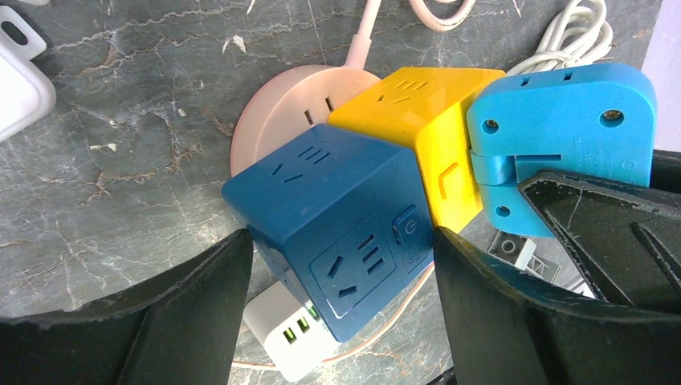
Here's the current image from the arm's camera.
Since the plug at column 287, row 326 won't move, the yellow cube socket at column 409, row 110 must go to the left in the image to meet it.
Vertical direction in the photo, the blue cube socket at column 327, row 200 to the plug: down.
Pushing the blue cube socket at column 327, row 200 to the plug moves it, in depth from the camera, farther
